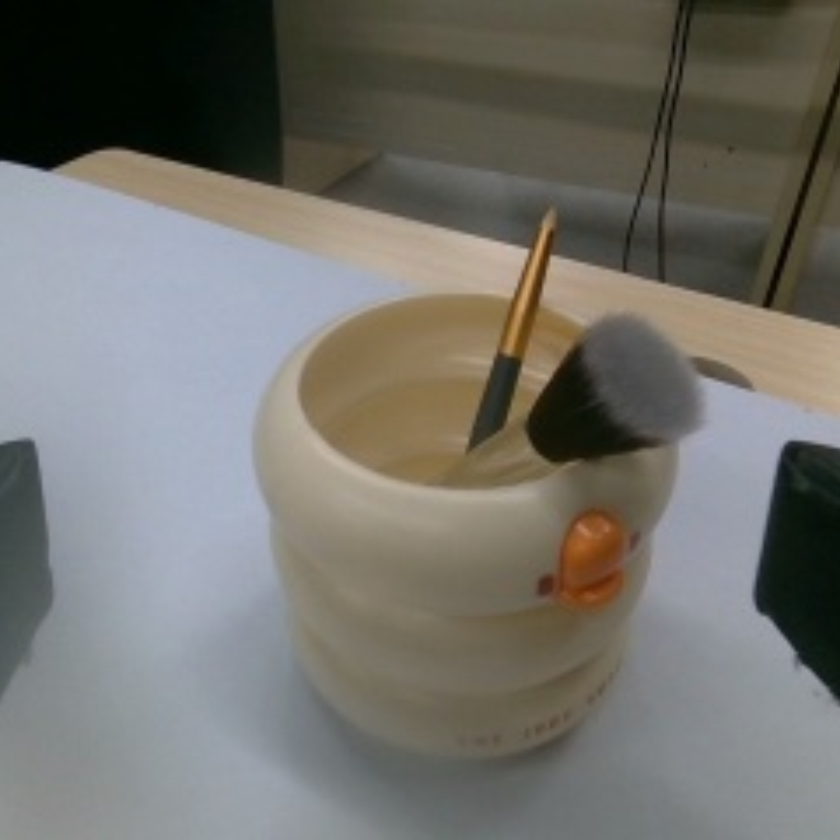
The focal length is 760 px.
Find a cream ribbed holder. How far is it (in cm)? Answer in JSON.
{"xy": [463, 589], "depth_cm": 15.7}
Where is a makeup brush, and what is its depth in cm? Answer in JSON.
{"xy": [617, 407], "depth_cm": 13.7}
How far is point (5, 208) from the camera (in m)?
0.537
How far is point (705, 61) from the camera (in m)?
1.231
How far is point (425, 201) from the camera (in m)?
1.987
